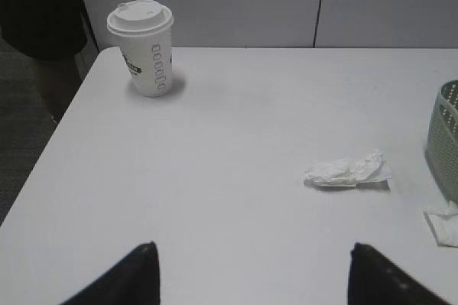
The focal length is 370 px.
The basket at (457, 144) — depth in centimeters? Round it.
42 cm

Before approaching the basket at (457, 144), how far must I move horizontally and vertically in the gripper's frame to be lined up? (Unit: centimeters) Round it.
right by 23 cm, down by 5 cm

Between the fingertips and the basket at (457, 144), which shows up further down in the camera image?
the fingertips

